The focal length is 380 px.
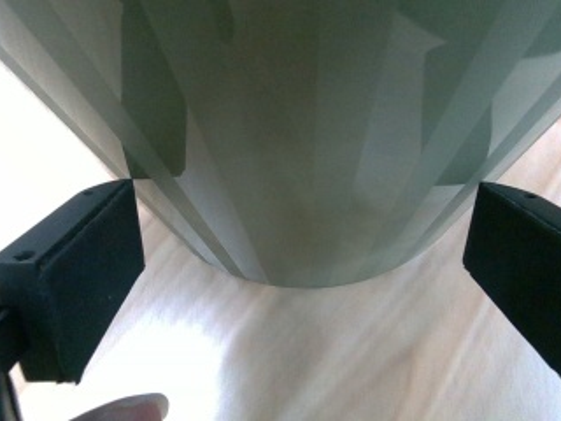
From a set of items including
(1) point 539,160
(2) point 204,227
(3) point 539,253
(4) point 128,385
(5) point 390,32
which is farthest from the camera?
(1) point 539,160

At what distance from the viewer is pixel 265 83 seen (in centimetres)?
5.7

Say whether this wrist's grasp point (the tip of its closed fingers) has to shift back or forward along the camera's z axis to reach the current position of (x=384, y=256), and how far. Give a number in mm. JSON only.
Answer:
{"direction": "forward", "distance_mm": 24}

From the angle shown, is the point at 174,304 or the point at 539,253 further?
the point at 174,304

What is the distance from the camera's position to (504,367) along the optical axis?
13.2 cm

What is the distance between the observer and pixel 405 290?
0.484 feet

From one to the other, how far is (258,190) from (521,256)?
0.187 feet

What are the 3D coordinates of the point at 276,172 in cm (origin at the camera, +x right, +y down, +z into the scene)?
(-0.1, -0.8, 7.8)

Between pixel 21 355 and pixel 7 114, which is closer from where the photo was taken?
pixel 21 355

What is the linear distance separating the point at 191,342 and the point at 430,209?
99 millimetres

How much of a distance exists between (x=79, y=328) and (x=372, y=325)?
104 mm

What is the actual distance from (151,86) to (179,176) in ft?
0.091

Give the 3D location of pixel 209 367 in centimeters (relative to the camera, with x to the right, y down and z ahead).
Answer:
(-2.6, 5.7, 13.9)

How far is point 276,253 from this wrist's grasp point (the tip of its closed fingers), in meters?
0.021

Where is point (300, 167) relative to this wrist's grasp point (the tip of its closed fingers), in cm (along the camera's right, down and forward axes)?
(-0.1, -0.4, -3.1)

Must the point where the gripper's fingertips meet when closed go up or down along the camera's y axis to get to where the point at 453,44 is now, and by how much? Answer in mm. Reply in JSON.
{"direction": "up", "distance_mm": 19}

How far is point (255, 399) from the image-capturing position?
13.3 cm

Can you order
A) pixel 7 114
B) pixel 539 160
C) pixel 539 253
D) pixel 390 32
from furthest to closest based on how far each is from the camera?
1. pixel 7 114
2. pixel 539 160
3. pixel 539 253
4. pixel 390 32

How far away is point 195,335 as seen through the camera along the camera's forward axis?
0.145 m

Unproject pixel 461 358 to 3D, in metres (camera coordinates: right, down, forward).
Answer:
(0.065, 0.053, 0.134)

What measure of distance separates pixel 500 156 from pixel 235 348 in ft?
0.353

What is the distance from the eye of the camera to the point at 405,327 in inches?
5.55

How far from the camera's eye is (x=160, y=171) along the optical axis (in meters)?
0.087

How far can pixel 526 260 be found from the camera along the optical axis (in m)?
0.077

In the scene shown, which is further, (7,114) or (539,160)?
(7,114)

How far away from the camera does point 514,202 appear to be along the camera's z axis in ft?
0.265
